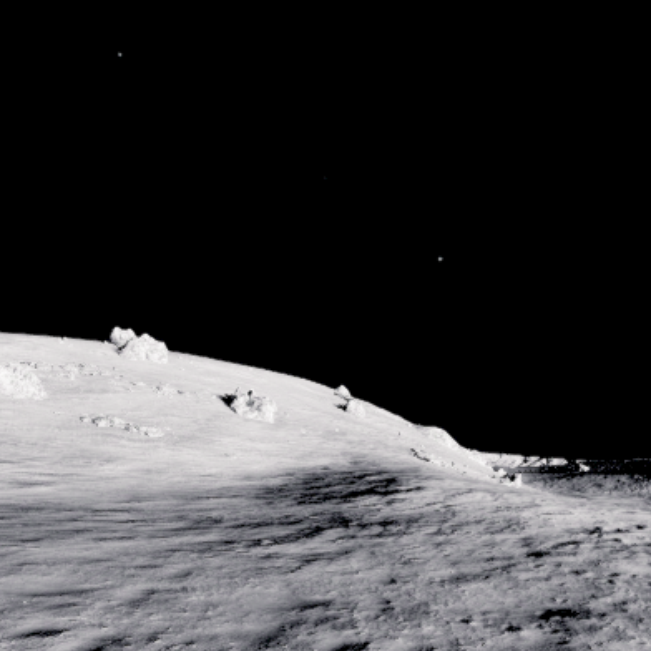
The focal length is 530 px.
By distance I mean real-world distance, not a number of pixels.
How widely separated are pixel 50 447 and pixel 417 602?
105 feet

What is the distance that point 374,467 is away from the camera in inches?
1682

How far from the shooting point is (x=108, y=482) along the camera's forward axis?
27639 millimetres

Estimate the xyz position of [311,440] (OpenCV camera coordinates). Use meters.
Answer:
(-1.46, 12.77, 55.84)

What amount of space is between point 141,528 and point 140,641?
907 cm

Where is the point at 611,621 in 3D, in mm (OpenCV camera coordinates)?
(4642, 4838, 7919)

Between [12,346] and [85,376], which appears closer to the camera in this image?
[85,376]

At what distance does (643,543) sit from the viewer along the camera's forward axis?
49.0ft

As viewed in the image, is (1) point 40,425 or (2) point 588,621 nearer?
(2) point 588,621

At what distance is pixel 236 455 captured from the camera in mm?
42767

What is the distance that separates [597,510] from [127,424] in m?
36.7

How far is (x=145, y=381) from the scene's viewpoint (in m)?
63.7

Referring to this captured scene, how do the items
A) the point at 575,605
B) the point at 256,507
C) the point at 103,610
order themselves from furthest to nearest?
the point at 256,507, the point at 575,605, the point at 103,610

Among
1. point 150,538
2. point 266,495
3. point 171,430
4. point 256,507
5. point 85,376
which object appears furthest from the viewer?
point 85,376

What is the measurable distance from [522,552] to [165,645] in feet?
32.6

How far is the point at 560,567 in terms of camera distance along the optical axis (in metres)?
11.6

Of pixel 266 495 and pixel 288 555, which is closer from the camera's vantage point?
pixel 288 555

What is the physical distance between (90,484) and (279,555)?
18.0 m

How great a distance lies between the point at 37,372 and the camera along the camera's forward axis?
56261mm

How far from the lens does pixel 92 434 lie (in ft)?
131

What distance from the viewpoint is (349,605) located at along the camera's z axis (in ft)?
27.9

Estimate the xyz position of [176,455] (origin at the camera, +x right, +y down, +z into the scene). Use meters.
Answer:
(-11.00, 9.99, 39.00)

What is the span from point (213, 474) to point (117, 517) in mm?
18727
